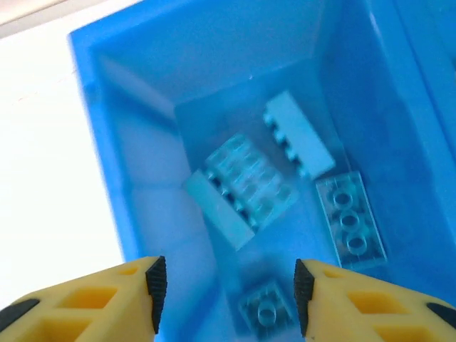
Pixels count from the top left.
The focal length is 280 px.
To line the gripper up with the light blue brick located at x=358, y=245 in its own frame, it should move 9.1 centimeters right and 6.2 centimeters down.
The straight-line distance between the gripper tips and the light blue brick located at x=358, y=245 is 13.8 centimeters.
